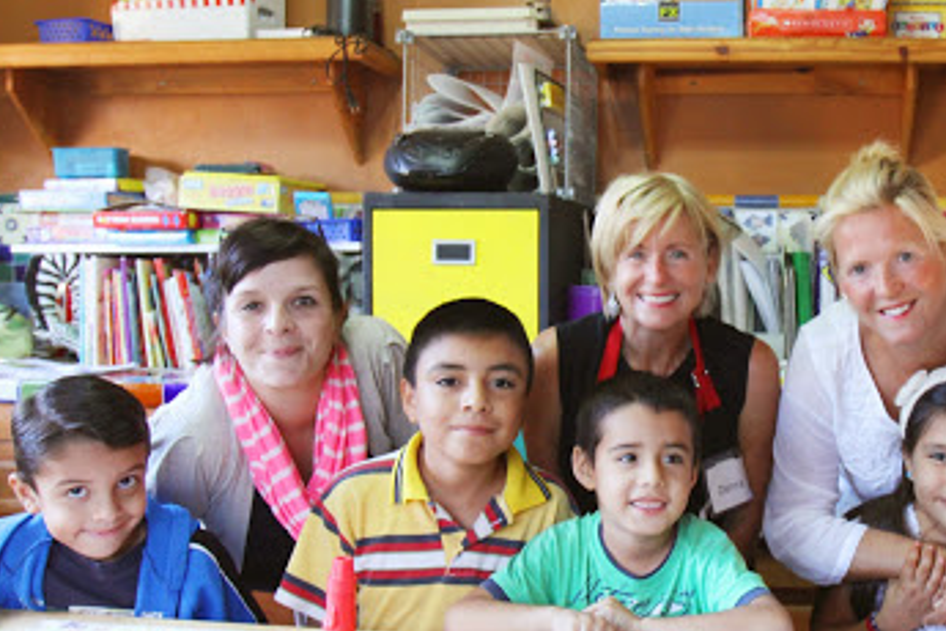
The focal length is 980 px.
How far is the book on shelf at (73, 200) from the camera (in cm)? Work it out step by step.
Edge pixels: (17, 198), (141, 201)
Real size ~ 35.9 cm
Apparent size = sqrt((141 - 17)**2 + (201 - 198)**2) = 124 px
Depth = focal length * real size / apparent size = 980 * 35.9 / 124 = 283.7 cm
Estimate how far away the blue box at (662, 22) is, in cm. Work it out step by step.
Edge pixels: (598, 20), (743, 19)
Real size ~ 39.1 cm
Apparent size = sqrt((743 - 598)**2 + (20 - 19)**2) = 145 px
Depth = focal length * real size / apparent size = 980 * 39.1 / 145 = 264.3 cm
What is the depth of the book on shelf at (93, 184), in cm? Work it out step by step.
Edge pixels: (43, 184), (143, 184)
Real size ~ 29.6 cm
Apparent size = 143 - 43 = 100 px
Depth = focal length * real size / apparent size = 980 * 29.6 / 100 = 290.1 cm
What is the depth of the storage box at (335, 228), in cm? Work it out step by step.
Edge pixels: (301, 223), (362, 218)
Real size ~ 17.3 cm
Apparent size = sqrt((362 - 301)**2 + (223 - 218)**2) = 61 px
Depth = focal length * real size / apparent size = 980 * 17.3 / 61 = 277.9 cm
